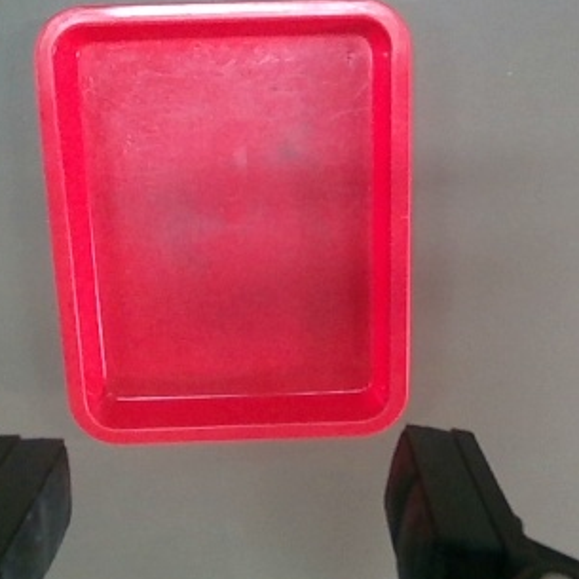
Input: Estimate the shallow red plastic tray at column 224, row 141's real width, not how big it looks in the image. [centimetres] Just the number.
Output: 26.3
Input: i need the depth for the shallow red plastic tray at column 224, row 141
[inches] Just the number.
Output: 21.8
